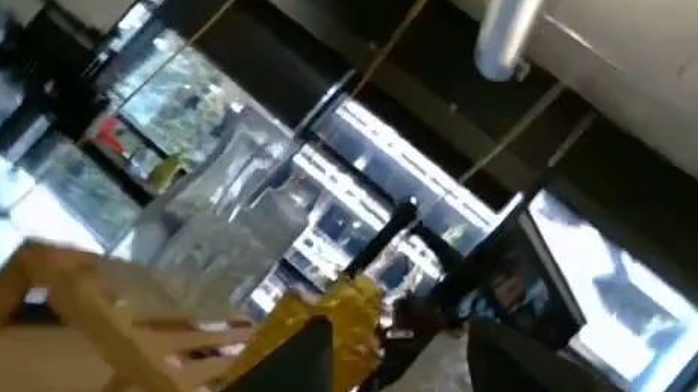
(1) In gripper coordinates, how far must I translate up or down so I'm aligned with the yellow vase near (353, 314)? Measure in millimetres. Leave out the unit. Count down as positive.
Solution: 72
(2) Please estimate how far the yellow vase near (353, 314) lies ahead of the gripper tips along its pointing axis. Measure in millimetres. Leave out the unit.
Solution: 149
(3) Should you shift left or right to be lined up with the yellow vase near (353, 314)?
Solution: left
